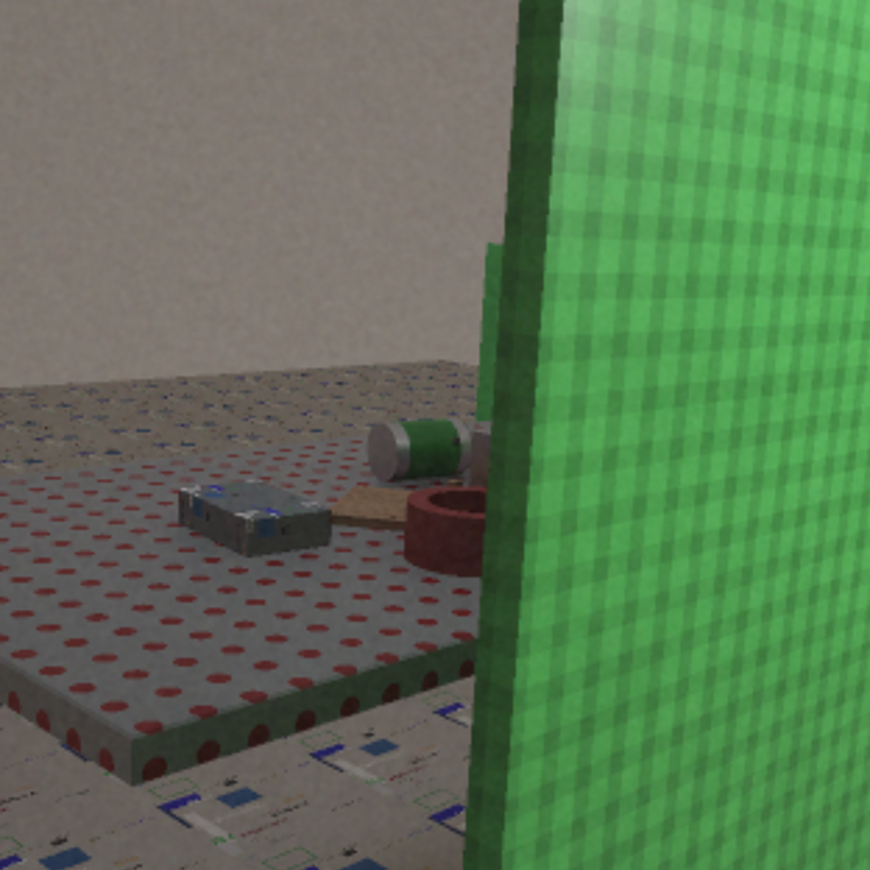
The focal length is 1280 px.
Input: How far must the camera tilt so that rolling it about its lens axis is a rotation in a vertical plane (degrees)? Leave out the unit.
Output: 11
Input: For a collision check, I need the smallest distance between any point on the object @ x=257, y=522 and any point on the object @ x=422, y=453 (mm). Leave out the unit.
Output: 178
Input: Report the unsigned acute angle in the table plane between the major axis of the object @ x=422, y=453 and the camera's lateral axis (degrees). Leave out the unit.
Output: 33
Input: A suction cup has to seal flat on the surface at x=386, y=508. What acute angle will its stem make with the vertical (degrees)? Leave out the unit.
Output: 2
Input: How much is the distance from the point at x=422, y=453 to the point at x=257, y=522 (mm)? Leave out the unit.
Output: 310
